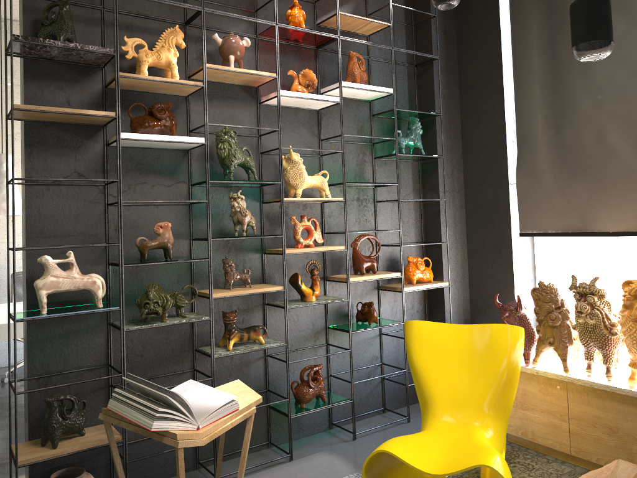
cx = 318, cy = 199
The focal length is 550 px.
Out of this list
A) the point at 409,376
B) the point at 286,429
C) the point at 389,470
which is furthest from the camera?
the point at 409,376

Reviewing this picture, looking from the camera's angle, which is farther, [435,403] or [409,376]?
[409,376]

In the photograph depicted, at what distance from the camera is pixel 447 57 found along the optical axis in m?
4.56

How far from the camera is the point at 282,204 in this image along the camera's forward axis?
3.46 meters

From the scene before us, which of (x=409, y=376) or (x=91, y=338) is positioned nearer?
(x=91, y=338)

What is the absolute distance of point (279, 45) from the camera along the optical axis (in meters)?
3.84

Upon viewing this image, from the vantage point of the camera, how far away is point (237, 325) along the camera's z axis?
3533 mm

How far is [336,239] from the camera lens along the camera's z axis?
4.02 meters

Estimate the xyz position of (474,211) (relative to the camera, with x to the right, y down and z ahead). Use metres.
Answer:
(1.28, 0.10, 4.49)

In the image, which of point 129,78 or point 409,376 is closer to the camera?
point 129,78

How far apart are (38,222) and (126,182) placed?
510 mm

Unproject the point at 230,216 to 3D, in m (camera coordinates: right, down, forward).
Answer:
(-0.54, 0.11, 3.37)

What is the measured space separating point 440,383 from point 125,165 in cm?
214

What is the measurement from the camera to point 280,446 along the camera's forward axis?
3.63m

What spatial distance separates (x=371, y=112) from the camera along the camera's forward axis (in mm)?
4276

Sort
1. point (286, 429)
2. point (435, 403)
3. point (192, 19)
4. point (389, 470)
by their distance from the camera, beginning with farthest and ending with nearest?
point (286, 429), point (192, 19), point (435, 403), point (389, 470)

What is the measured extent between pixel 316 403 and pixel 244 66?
2282 millimetres

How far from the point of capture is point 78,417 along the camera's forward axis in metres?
2.82

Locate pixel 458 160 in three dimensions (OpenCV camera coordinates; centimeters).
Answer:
(116, -32, 456)

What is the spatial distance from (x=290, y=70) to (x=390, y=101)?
942 mm

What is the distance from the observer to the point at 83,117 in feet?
9.51

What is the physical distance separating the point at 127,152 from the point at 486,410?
242 cm

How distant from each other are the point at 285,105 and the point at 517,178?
6.00ft
